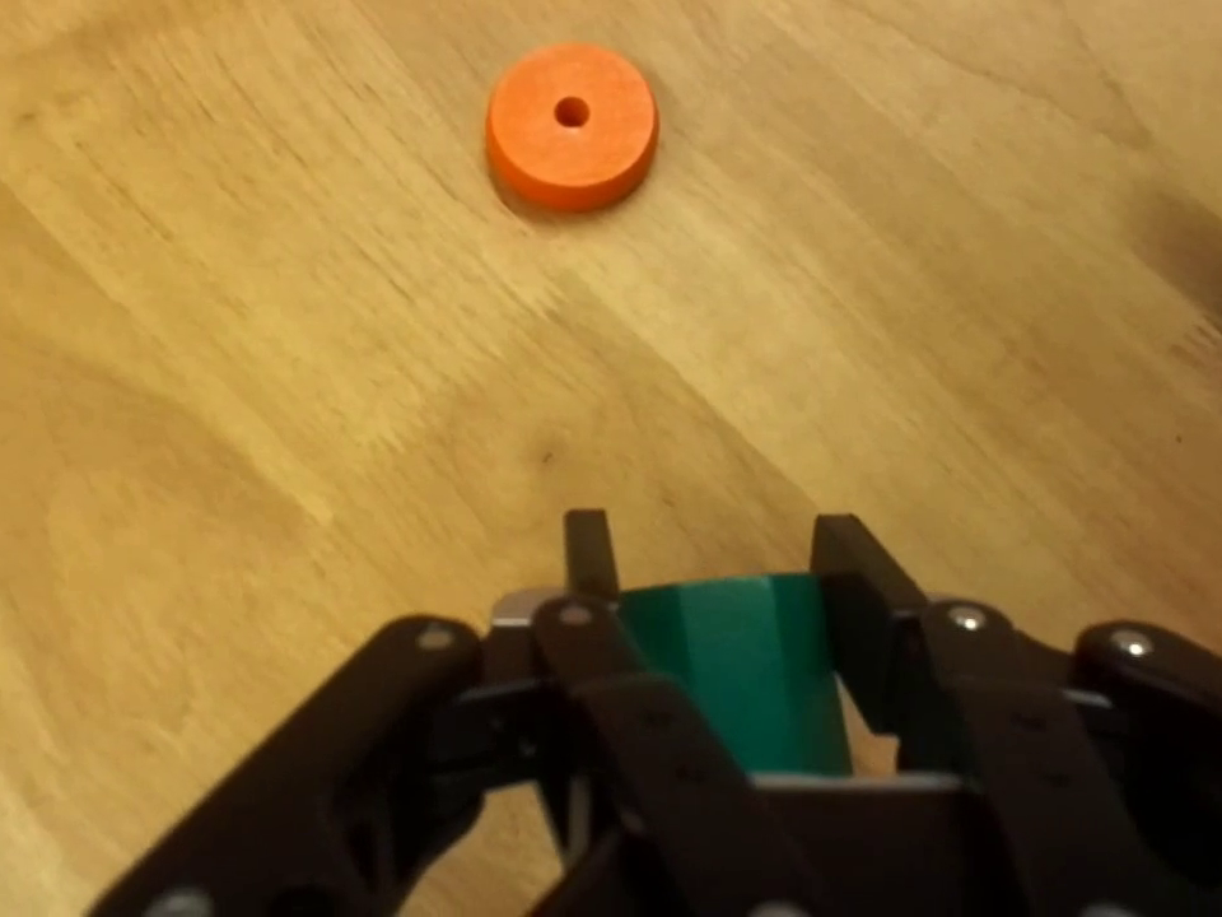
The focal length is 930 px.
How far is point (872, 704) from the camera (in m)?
0.140
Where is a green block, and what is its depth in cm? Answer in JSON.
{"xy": [726, 634], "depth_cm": 15.1}
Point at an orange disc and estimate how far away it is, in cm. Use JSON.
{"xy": [573, 103], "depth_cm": 20.1}
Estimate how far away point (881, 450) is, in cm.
19.3
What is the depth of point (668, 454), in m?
0.193
